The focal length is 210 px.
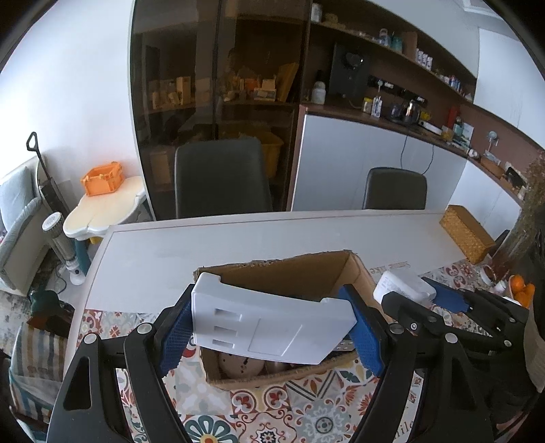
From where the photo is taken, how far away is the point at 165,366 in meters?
0.06

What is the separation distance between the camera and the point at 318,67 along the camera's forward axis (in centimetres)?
100.3

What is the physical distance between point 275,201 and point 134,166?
1.08 meters

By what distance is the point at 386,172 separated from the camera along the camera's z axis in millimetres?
664

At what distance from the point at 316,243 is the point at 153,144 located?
992 mm

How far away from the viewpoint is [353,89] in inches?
42.06

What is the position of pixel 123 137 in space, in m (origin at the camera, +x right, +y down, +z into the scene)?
(-1.027, -0.658, 1.095)

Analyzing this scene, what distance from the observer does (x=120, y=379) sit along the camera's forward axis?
231 mm

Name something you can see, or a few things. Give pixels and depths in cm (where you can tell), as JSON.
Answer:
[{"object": "flat white plastic wall-switch plate", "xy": [269, 327], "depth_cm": 9.1}, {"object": "white tabletop", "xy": [238, 245], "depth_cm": 51.3}, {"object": "open brown cardboard box", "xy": [290, 283], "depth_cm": 32.6}, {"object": "woven tan rectangular basket", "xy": [465, 233]}]

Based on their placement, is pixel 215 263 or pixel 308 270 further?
pixel 215 263

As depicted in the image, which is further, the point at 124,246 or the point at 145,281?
the point at 124,246

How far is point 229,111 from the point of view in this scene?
93.0 cm

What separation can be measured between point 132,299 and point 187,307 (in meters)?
0.39

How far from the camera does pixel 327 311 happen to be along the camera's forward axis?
9.0 cm

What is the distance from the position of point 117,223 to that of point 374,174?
1.23 metres

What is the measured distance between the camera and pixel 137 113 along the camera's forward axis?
771mm

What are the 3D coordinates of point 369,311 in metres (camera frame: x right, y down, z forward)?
(0.047, 0.038, 0.087)

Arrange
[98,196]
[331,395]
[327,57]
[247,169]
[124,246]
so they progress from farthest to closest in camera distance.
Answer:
[98,196]
[327,57]
[247,169]
[124,246]
[331,395]
